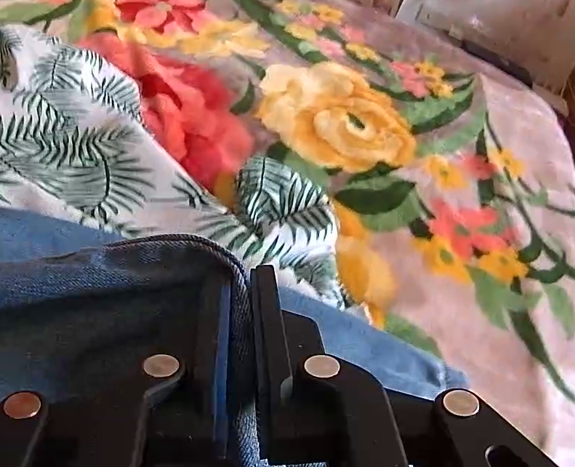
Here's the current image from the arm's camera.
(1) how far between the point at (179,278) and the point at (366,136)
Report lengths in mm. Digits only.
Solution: 656
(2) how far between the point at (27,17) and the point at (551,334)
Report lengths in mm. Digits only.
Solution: 1014
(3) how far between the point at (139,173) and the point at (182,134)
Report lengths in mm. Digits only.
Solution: 300
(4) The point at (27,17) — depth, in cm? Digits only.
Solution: 63.5
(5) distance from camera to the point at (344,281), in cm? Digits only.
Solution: 53.8
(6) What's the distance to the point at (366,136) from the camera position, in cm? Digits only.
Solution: 72.7
